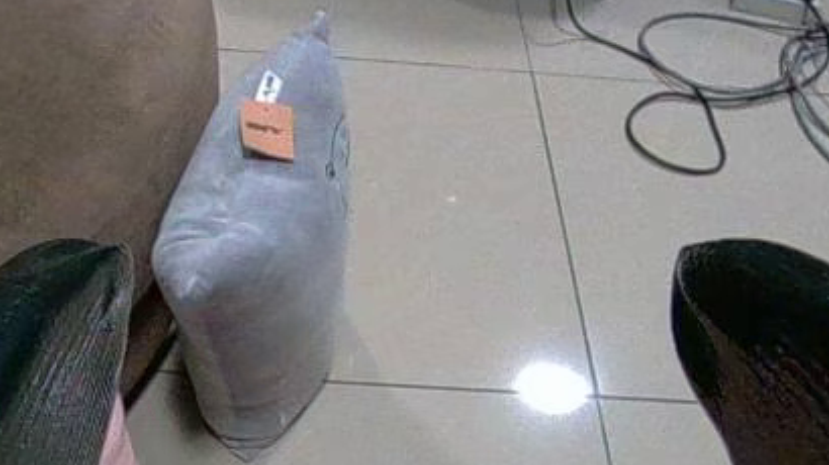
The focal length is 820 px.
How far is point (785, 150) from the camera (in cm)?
116.0
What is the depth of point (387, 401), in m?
0.87
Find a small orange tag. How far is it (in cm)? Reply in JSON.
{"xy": [263, 120], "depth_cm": 60.6}
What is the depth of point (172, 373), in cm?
87.7
